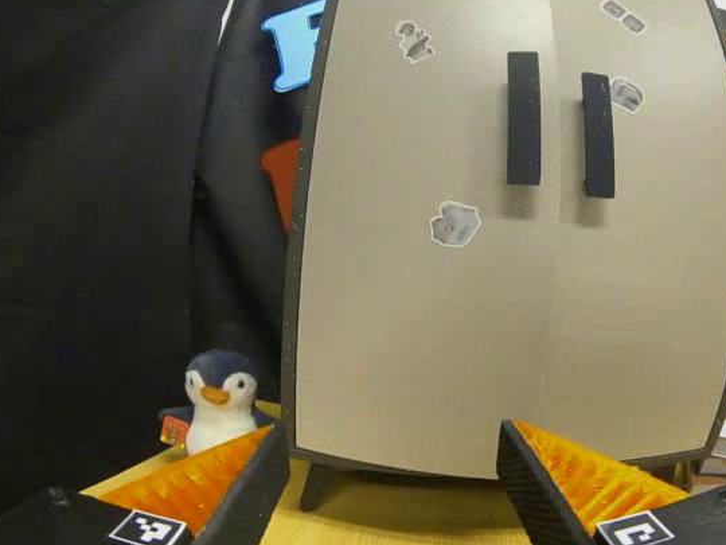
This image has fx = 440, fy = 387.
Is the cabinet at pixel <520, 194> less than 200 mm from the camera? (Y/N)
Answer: N
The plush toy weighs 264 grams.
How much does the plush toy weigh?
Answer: 264 grams
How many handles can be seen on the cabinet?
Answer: Two handles
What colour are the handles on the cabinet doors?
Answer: The door handles are black.
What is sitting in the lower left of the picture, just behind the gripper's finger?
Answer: It is a plush penguin toy.
